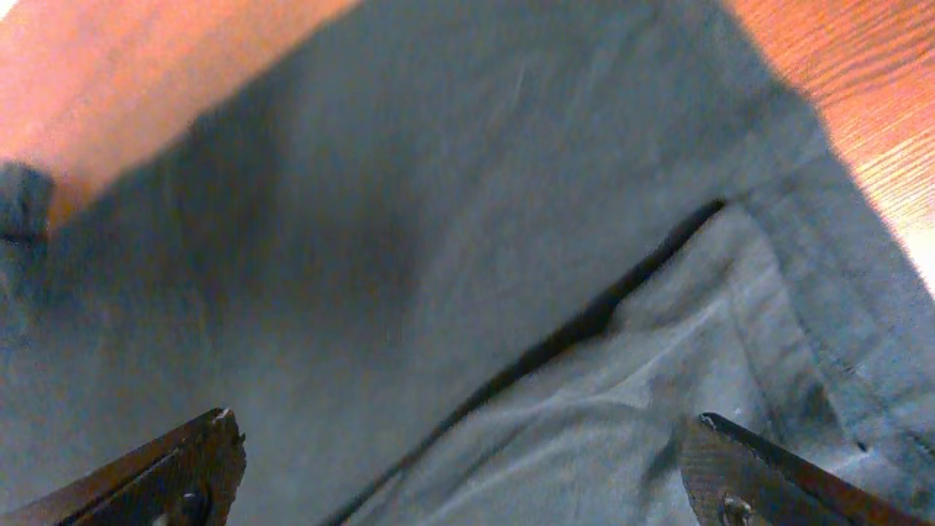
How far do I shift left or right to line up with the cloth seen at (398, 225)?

left: 0.039 m

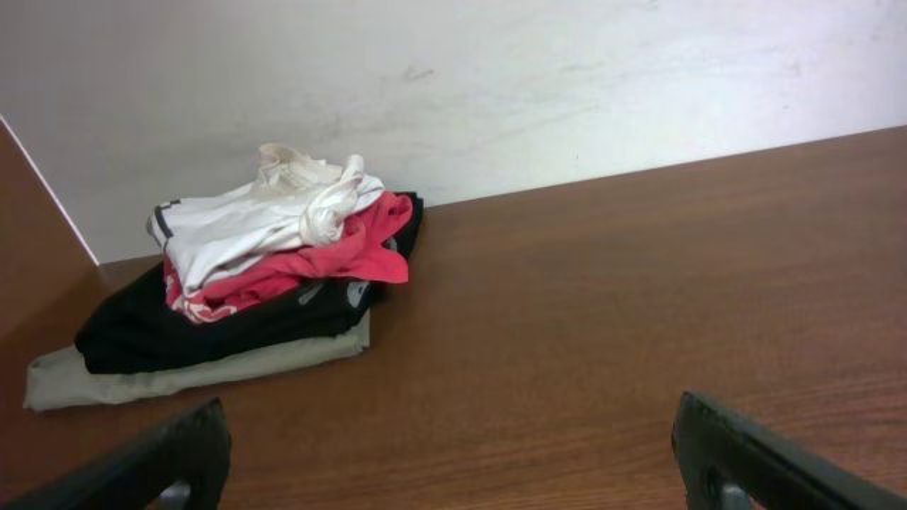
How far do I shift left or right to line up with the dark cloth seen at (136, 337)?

left: 0.265 m

